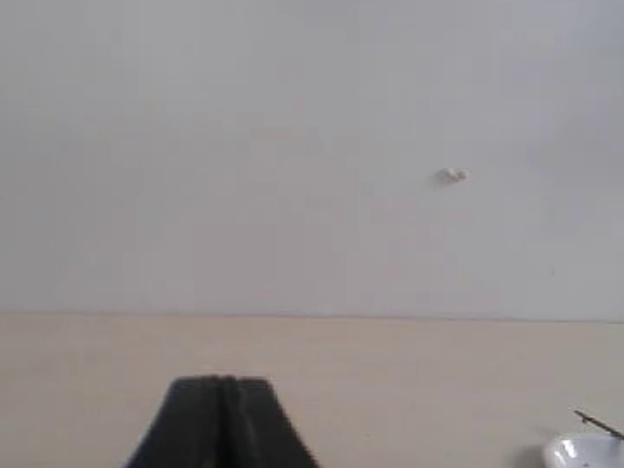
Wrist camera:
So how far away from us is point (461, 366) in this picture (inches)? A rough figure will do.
Around 26 inches
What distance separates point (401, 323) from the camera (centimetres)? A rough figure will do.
Around 72 centimetres
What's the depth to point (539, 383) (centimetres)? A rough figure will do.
Around 63 centimetres
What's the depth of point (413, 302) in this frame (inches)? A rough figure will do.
Around 28 inches
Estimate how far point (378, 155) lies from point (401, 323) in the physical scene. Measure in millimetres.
Around 145 millimetres
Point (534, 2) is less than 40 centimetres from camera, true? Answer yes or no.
No
